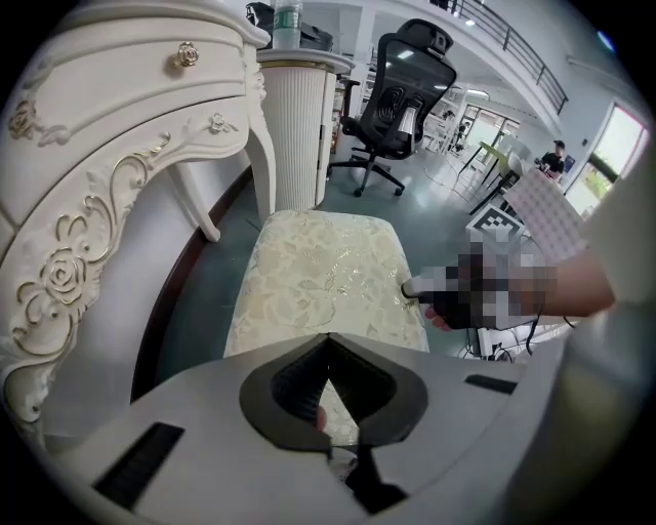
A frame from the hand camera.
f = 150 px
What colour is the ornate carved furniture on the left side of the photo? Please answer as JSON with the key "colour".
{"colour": "white"}
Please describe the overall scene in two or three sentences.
The photo shows a bright indoor space with a dark, smooth floor, viewed past a gripper at the bottom of the frame. A seat with floral-patterned upholstery is in the centre, with ornate furniture to the left and an office chair behind it. A hand, partly obscured by pixelation, reaches in from the right, and a person is visible in the background.
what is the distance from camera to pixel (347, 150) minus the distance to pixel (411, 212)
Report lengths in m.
That's about 0.53 meters.
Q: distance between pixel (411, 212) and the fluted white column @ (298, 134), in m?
I'd say 0.92 meters.
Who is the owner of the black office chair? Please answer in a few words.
The photo cannot tell.
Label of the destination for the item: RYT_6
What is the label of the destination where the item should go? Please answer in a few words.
RYT_6
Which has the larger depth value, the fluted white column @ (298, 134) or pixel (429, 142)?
It would be pixel (429, 142).
